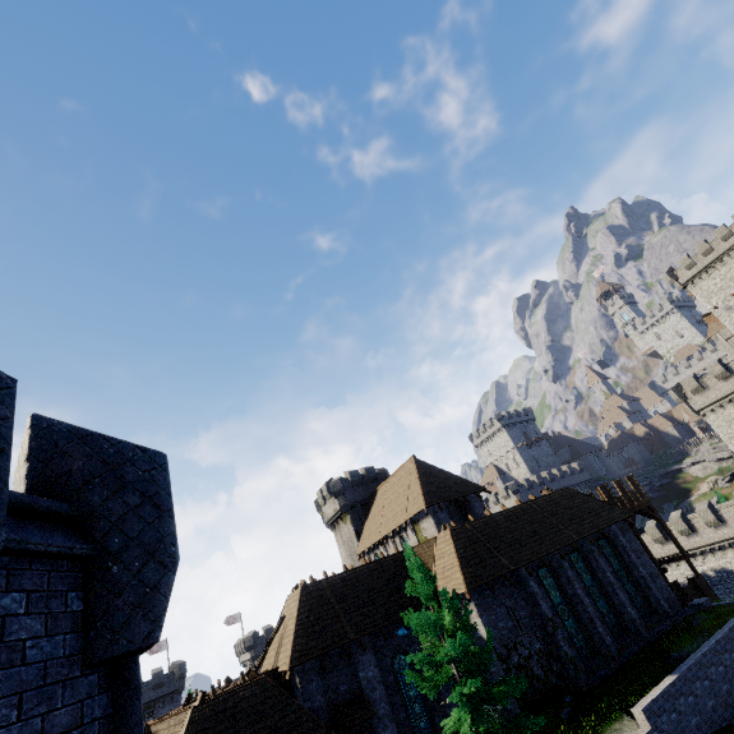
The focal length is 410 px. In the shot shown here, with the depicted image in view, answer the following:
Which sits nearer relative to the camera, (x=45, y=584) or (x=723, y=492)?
(x=45, y=584)

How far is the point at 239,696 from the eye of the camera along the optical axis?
56.0ft

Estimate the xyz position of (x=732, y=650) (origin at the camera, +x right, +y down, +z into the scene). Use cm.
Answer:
(1776, 1379, 2066)

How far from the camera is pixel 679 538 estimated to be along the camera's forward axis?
44944mm

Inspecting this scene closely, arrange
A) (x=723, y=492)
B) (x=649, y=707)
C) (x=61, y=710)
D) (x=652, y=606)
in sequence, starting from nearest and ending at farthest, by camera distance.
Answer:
(x=61, y=710), (x=649, y=707), (x=652, y=606), (x=723, y=492)

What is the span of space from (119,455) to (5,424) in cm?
171

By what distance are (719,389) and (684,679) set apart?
3989 cm

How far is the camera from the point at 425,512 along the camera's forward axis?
3330 cm

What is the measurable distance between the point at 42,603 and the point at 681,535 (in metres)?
57.1

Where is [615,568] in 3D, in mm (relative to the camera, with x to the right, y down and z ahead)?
(15871, 12871, 26805)

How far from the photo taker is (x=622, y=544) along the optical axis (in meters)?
27.7

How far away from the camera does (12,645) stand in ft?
8.89

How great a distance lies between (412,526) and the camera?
36.2 meters

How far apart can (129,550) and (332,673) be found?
20.9 m

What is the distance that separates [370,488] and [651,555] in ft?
91.0

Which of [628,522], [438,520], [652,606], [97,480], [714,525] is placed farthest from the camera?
[714,525]

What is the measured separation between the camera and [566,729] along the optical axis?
17.8m

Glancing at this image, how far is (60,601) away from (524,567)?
82.8 ft

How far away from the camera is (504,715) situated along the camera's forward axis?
807 inches

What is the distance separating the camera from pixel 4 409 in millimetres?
2661

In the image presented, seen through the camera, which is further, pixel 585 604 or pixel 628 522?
pixel 628 522

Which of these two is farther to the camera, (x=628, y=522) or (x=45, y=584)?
(x=628, y=522)

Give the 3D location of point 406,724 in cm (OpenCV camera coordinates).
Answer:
(187, 1712, 2014)
